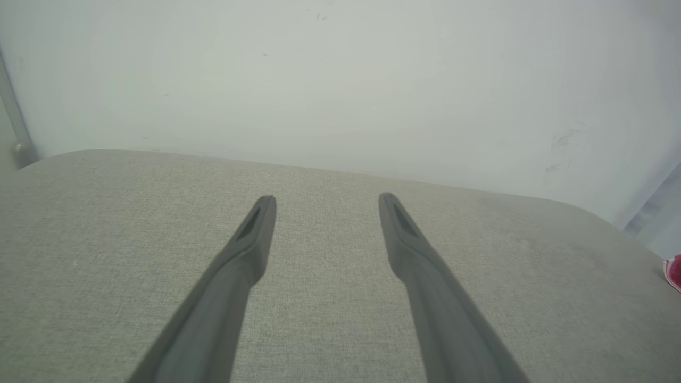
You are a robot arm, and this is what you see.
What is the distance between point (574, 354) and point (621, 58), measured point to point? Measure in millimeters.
Around 818 mm.
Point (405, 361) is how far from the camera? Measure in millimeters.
Around 202 mm.
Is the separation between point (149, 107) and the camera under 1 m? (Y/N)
Y.
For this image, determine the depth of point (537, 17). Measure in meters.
Around 0.573 m.
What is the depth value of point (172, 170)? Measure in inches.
Around 15.2 in.
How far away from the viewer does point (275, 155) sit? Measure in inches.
Around 26.1 in.
